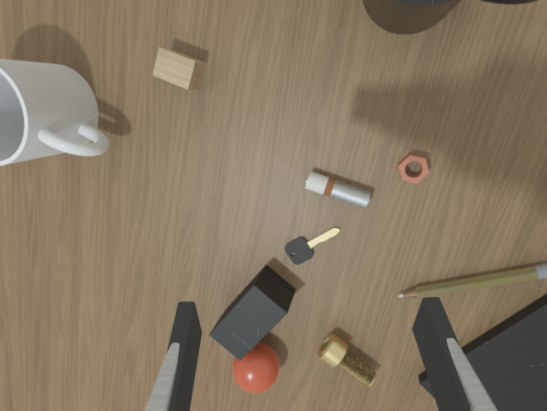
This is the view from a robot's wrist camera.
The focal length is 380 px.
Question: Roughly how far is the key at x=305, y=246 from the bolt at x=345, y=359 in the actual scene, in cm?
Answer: 10.4 cm

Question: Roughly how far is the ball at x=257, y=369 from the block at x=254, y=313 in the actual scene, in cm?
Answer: 5.7 cm

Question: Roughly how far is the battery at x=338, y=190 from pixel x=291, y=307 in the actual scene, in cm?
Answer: 12.3 cm

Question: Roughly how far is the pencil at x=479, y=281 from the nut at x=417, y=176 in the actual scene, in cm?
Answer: 9.6 cm

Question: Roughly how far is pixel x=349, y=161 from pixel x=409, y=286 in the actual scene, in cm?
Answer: 11.7 cm

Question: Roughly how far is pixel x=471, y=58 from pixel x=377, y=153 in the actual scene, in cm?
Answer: 8.9 cm

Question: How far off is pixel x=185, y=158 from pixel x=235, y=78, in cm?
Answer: 8.2 cm

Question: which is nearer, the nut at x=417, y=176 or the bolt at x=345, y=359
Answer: the nut

